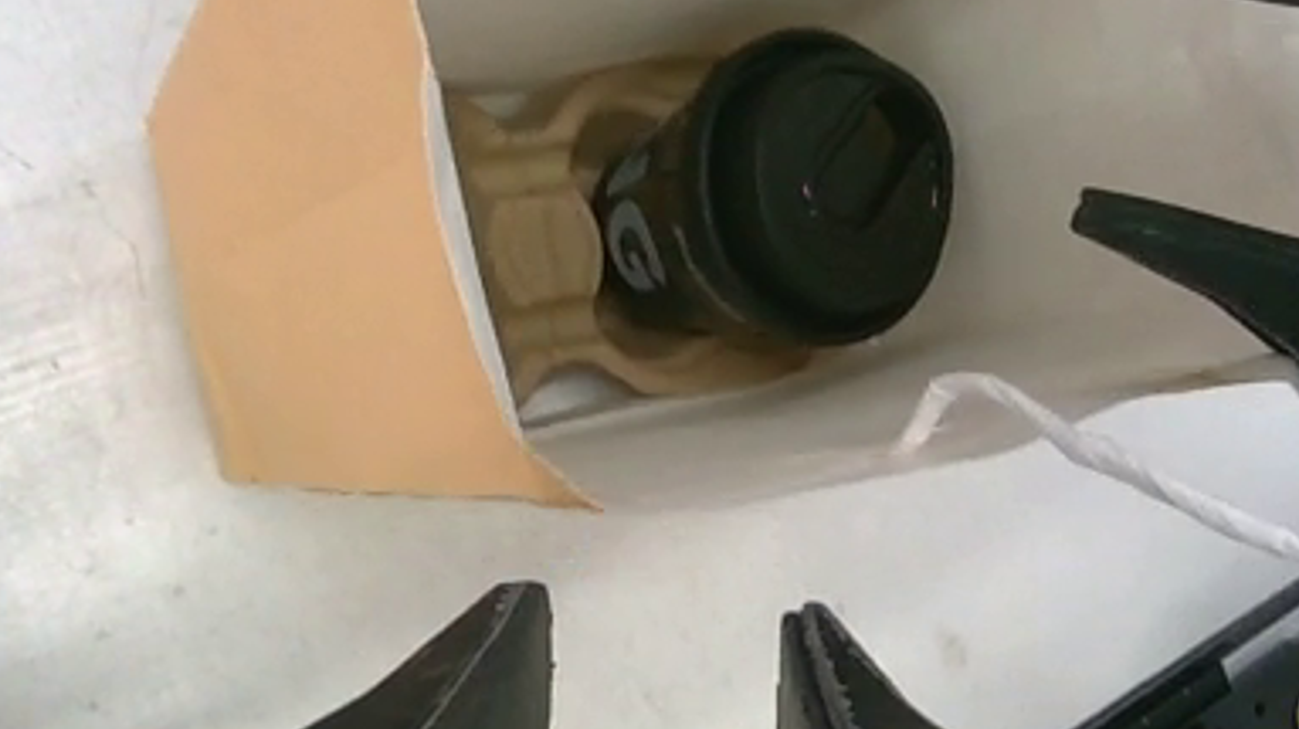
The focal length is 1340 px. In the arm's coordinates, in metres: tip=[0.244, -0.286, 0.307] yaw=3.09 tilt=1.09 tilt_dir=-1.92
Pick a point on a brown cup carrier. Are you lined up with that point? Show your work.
Brown cup carrier: at (534, 167)
Spot straight below the gripper: (227, 627)
Offset right in the picture ≈ 0.075 m
Offset up in the picture ≈ 0.142 m
Picture right, in the arm's axes = (cos(yaw), sin(yaw)) = (cos(3.09), sin(3.09)) = (-0.999, 0.052)
Picture up, in the arm's axes = (-sin(yaw), cos(yaw)) = (-0.052, -0.999)
Move = offset right × picture right + offset up × picture up = 0.075 × (-0.999, 0.052) + 0.142 × (-0.052, -0.999) = (-0.082, -0.138) m
Goal = tip + move = (0.244, -0.286) + (-0.082, -0.138) = (0.162, -0.424) m
Distance to move = √((-0.082)² + (-0.138)²) = 0.161 m
Lined up (within 0.02 m)? 0.161 ≥ 0.02, so no
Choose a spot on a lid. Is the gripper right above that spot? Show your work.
Lid: at (829, 150)
Spot straight below the gripper: (227, 627)
Offset right in the picture ≈ 0.128 m
Offset up in the picture ≈ 0.131 m
Picture right, in the arm's axes = (cos(yaw), sin(yaw)) = (cos(3.09), sin(3.09)) = (-0.999, 0.052)
Picture up, in the arm's axes = (-sin(yaw), cos(yaw)) = (-0.052, -0.999)
Move = offset right × picture right + offset up × picture up = 0.128 × (-0.999, 0.052) + 0.131 × (-0.052, -0.999) = (-0.135, -0.124) m
Goal = tip + move = (0.244, -0.286) + (-0.135, -0.124) = (0.109, -0.410) m
Distance to move = √((-0.135)² + (-0.124)²) = 0.183 m
Lined up (within 0.02 m)? 0.183 ≥ 0.02, so no
